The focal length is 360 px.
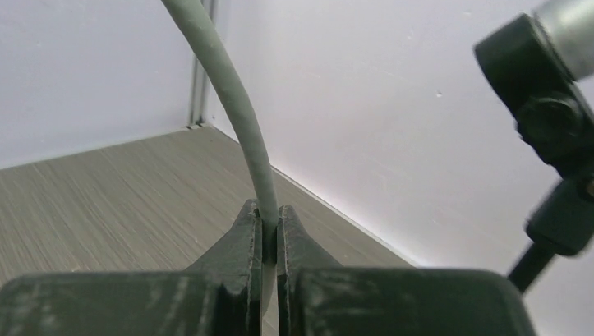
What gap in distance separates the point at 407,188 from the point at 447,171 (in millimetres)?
66

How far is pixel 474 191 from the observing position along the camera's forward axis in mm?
488

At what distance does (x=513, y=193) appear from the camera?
0.460 m

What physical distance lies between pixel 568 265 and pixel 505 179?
12.3 cm

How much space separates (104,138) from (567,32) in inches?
28.62

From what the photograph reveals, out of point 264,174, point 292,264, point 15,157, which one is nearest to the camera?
point 292,264

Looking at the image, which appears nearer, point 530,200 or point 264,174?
point 264,174

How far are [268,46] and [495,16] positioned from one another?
1.198 feet

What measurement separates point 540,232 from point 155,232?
0.436 m

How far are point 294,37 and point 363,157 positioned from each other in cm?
23.6

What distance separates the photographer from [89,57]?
1.931 feet

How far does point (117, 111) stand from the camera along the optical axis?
0.672 meters

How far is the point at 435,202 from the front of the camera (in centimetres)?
52.7

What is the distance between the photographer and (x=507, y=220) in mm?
472

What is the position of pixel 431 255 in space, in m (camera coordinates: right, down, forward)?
(0.204, 0.134, 0.548)

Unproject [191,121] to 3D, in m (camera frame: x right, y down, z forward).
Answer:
(-0.245, -0.107, 0.815)

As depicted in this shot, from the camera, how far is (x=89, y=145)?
65.2 cm

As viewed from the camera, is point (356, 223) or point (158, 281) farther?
point (356, 223)

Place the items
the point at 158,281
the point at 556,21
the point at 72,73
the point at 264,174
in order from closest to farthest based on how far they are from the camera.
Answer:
1. the point at 158,281
2. the point at 264,174
3. the point at 556,21
4. the point at 72,73

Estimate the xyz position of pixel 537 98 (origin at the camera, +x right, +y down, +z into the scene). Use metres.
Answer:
(0.086, -0.025, 0.130)

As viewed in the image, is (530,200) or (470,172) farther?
(470,172)

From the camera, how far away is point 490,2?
42.5 centimetres

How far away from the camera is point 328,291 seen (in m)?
0.034
